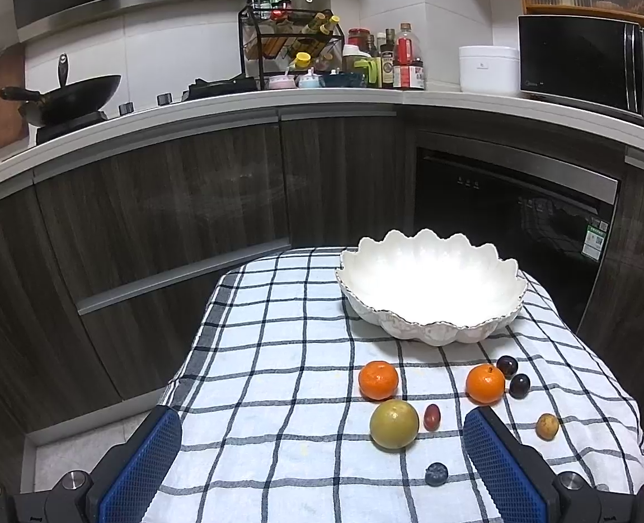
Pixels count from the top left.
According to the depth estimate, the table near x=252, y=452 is 11.4 in from the camera.
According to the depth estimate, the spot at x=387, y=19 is 40.7 in from the camera.
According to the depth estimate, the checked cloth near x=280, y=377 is 15.4 in from the camera.
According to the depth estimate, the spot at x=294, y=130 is 31.7 in from the camera.
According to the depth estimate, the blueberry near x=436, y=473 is 9.7 in from the camera.
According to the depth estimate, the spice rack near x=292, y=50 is 43.7 in from the camera.
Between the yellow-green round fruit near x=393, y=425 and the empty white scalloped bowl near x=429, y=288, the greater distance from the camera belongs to the empty white scalloped bowl.
